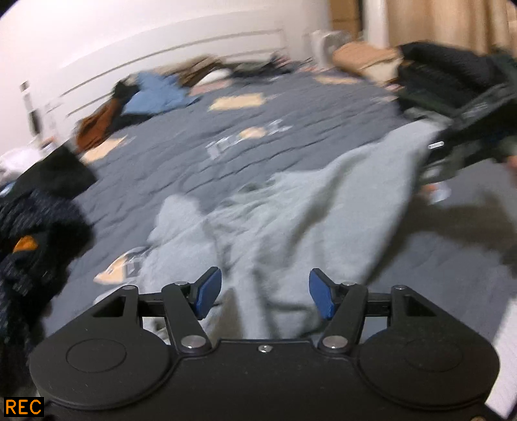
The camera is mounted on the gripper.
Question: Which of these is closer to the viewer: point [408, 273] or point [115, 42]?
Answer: Point [408, 273].

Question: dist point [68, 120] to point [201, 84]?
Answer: 104.5 cm.

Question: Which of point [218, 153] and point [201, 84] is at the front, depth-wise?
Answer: Point [218, 153].

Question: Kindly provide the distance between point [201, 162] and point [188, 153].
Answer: 6.7 cm.

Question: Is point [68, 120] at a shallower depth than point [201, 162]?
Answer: No.

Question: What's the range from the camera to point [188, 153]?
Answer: 49.9 cm.

